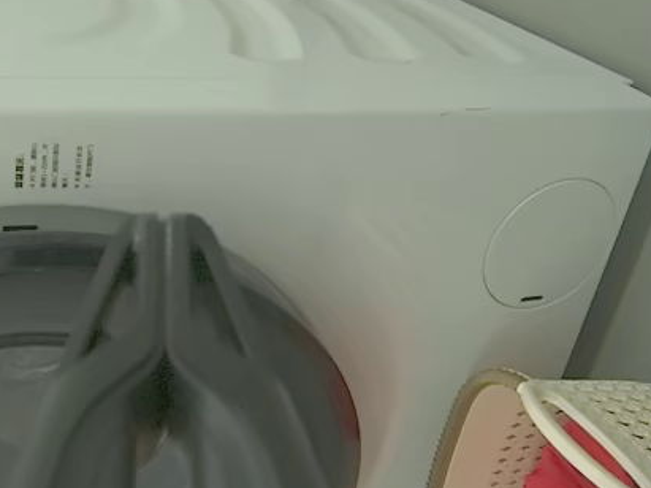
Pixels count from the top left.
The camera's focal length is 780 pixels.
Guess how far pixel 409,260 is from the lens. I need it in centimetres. Around 46.8 centimetres
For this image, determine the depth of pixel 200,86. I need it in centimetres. Around 39.2 centimetres
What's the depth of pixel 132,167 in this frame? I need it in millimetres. Around 368 millimetres
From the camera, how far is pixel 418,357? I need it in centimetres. Around 51.4 centimetres
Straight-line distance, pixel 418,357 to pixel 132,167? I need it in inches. Around 9.1 inches
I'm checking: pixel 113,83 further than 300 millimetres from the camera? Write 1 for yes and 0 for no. 1
